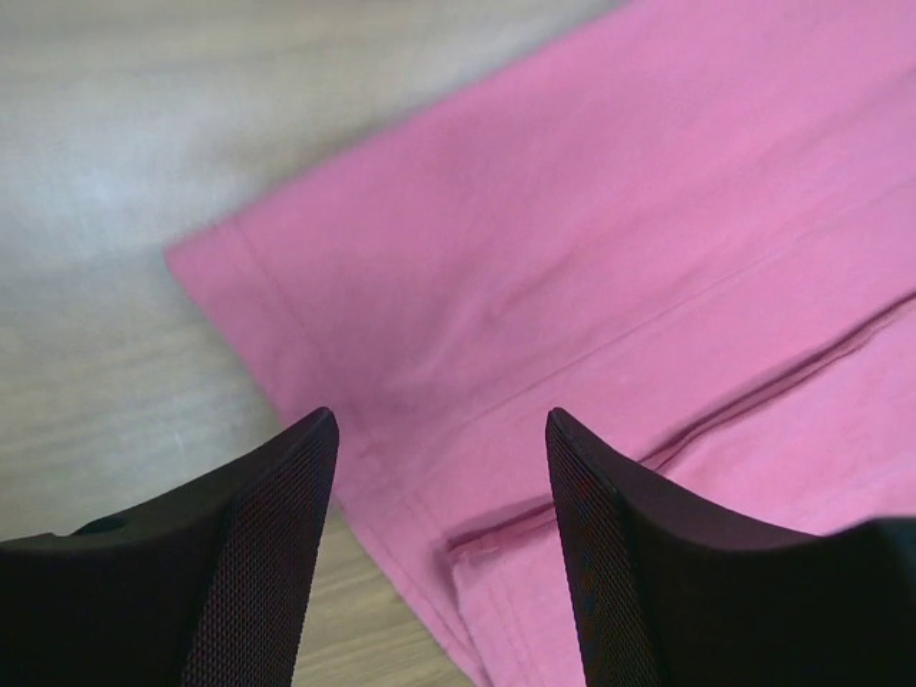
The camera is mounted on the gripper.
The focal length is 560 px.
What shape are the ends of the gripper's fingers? Tapered, with rounded tips
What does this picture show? Two dark gripper fingers are above a piece of pink fabric with folds in it, lying on a light wood-look surface.
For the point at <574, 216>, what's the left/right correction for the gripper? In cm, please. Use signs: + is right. +4.4
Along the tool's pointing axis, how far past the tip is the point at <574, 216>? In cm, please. 7.4
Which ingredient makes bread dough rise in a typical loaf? Yeast
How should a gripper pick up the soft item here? Pinch a raised fold or a loose edge and lift it slowly.
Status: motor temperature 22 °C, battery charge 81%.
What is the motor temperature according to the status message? 22 °C
